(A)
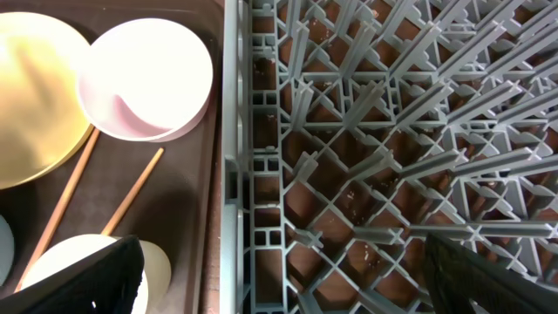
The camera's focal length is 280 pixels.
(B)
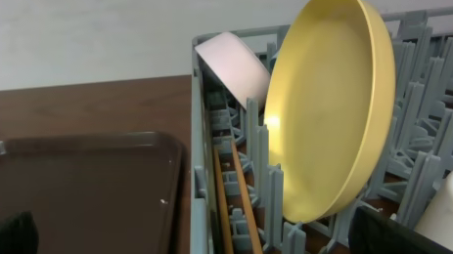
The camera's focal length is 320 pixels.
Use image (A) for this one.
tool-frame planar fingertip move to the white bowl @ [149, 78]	Left: 5.2 inches; up: 0.9 inches.
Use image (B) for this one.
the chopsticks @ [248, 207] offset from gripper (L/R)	Right: 2.1 inches.
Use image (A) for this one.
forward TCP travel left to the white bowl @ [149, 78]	8.9 inches.
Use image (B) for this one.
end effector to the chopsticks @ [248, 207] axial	6.2 inches.
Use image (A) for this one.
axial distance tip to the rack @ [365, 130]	7.9 inches.
